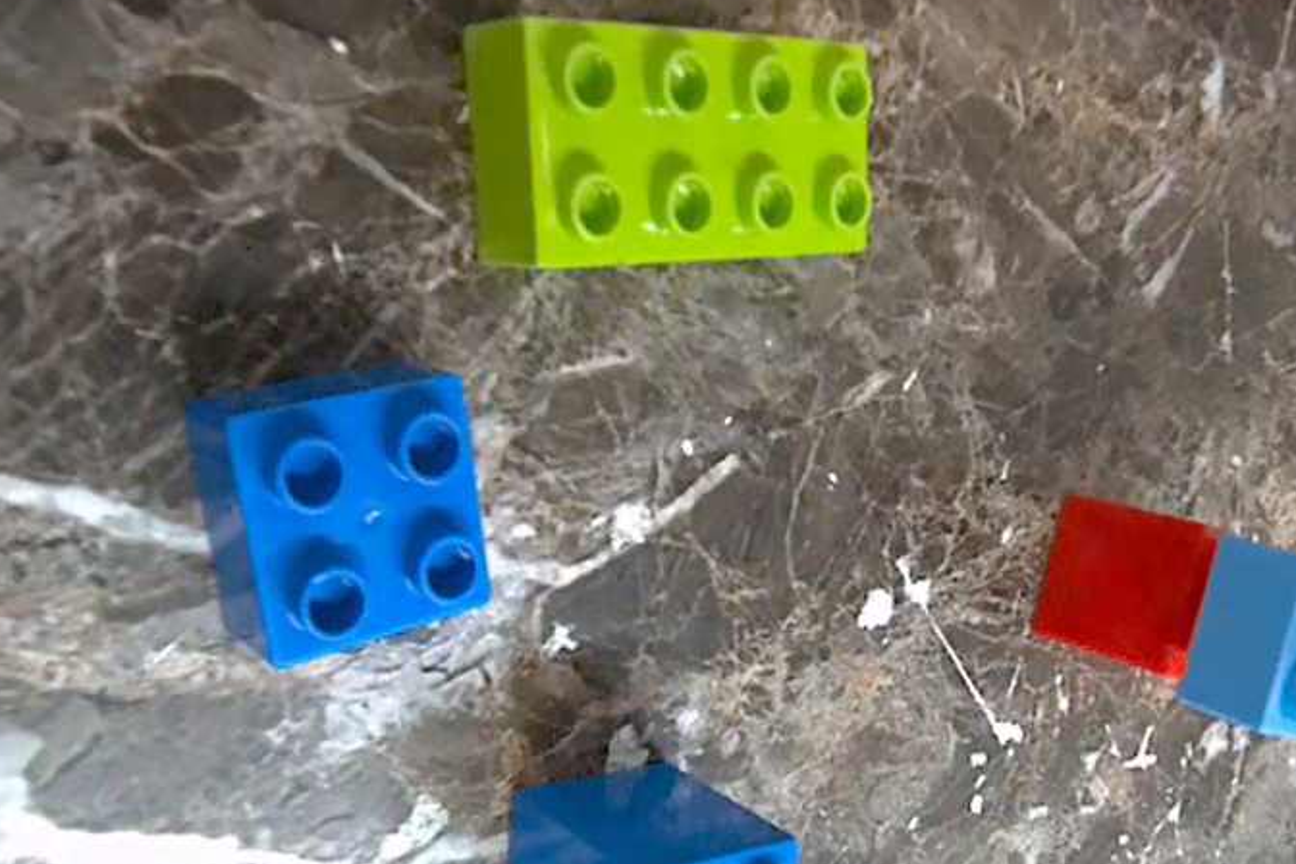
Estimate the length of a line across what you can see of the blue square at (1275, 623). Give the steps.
Actual span ≈ 3.1 cm
Edges: (1247, 728), (1293, 557)
Span in pixels = √((1293 − 1247)² + (728 − 557)²) = 177 px
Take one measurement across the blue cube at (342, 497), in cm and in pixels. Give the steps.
Actual span ≈ 3.3 cm
Edges: (318, 378), (372, 643)
Span in pixels = √((372 − 318)² + (643 − 378)²) = 270 px
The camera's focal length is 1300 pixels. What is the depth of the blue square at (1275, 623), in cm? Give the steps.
Depth = focal length × actual span / span in pixels = 1300 × 3.1 / 177 = 22.8 cm
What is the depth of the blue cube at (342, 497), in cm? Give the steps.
Depth = focal length × actual span / span in pixels = 1300 × 3.3 / 270 = 15.9 cm
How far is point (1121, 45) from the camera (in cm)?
28.7
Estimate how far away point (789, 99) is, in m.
0.201
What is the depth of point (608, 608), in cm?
22.4
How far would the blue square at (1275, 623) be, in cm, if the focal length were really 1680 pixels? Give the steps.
Depth = focal length × actual span / span in pixels = 1680 × 3.1 / 177 = 29.4 cm
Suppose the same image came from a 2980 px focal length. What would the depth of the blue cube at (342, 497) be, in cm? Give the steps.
Depth = focal length × actual span / span in pixels = 2980 × 3.3 / 270 = 36.4 cm
